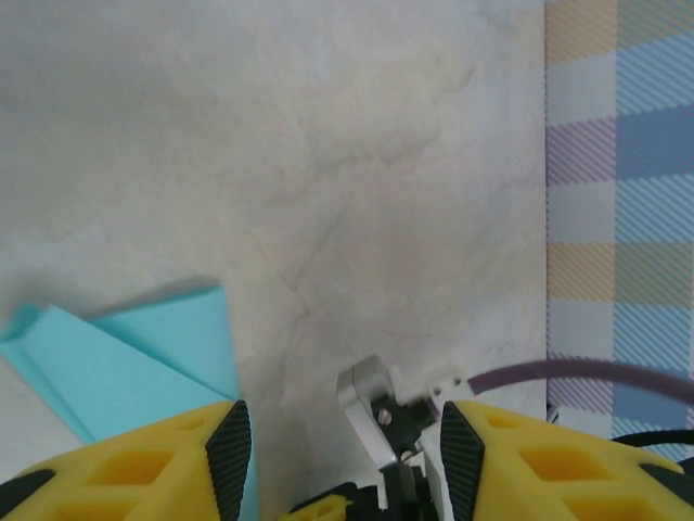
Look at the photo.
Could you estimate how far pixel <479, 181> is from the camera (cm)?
around 41.5 centimetres
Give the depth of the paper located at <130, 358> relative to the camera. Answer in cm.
around 16.1 centimetres
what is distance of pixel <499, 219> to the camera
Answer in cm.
around 45.7 centimetres
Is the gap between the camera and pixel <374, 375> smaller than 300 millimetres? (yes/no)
yes
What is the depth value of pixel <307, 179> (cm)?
around 23.3 centimetres
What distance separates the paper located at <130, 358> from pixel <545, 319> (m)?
around 0.586 metres
